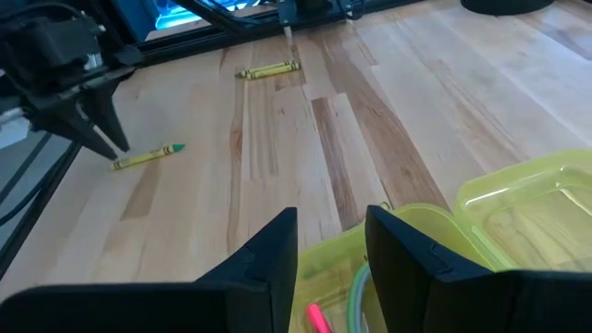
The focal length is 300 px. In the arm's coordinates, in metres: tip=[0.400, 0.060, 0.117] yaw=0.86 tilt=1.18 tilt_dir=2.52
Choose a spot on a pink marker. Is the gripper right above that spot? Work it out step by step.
Pink marker: at (319, 319)
Where the gripper would land: (359, 326)
Gap right in the picture ≈ -0.026 m
Gap up in the picture ≈ 0.005 m
Picture right, in the arm's axes = (cos(yaw), sin(yaw)) = (cos(0.86), sin(0.86)) = (0.652, 0.758)
Picture up, in the arm's axes = (-sin(yaw), cos(yaw)) = (-0.758, 0.652)
Move = gap right · picture right + gap up · picture up = -0.026 · (0.652, 0.758) + 0.005 · (-0.758, 0.652) = (-0.021, -0.016) m
New position = tip + move = (0.400, 0.060) + (-0.021, -0.016) = (0.379, 0.044) m
Length of the move = √((-0.021)² + (-0.016)²) = 0.026 m
Lined up (within 0.02 m)? 0.026 ≥ 0.02, so no
